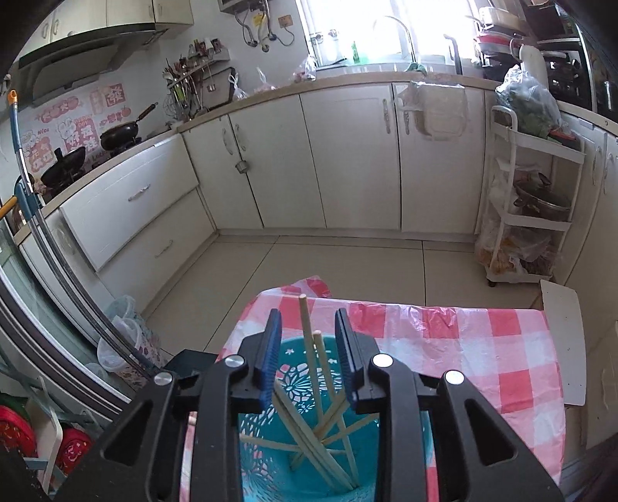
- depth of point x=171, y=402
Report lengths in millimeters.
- 56 mm
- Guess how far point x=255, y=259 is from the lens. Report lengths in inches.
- 48.4 in
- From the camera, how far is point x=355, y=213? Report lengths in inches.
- 42.9 in
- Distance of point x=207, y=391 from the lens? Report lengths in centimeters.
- 6.0 cm
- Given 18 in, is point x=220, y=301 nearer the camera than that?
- No
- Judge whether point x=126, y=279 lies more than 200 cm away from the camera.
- No
